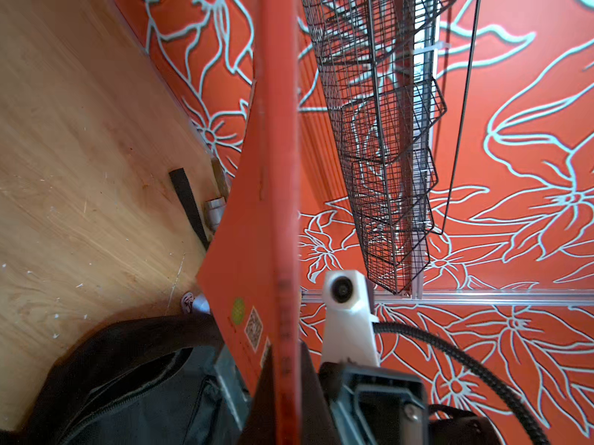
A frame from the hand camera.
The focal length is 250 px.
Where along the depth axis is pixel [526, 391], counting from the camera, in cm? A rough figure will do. 67 centimetres.
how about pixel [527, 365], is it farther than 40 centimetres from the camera Yes.
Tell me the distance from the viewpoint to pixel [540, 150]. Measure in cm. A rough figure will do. 44 centimetres.
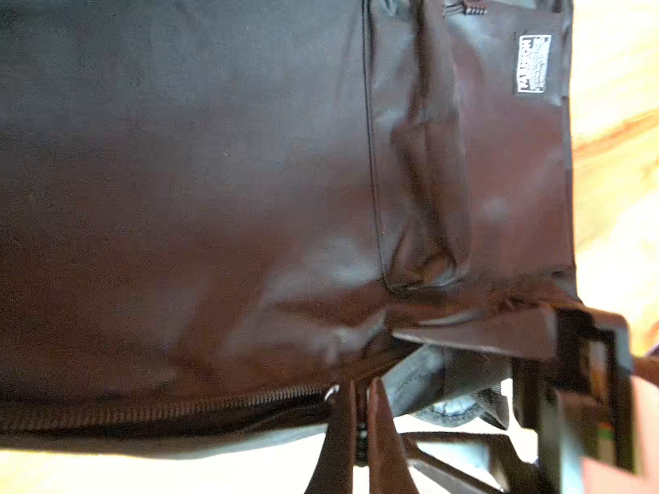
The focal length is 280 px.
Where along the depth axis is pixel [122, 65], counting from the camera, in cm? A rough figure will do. 17 centimetres.
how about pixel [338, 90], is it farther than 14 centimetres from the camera Yes.
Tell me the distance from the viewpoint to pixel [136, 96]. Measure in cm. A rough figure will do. 17 centimetres.
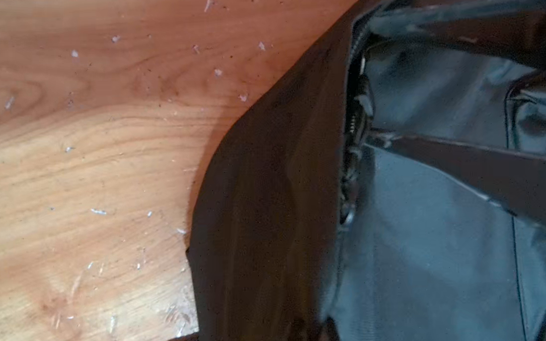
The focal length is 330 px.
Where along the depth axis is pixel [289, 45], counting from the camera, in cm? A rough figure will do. 18 centimetres.
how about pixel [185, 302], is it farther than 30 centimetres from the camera No.
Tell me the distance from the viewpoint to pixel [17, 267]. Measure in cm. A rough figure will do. 17 centimetres.
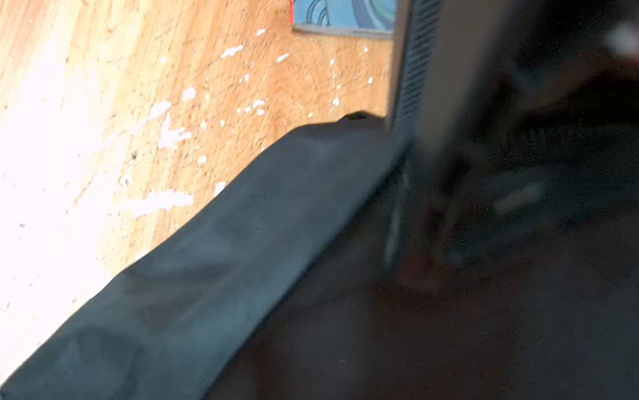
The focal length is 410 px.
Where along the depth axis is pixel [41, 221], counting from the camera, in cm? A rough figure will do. 16 centimetres.
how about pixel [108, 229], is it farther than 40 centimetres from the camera No.
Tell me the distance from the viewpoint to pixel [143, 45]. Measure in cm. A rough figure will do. 20 centimetres.
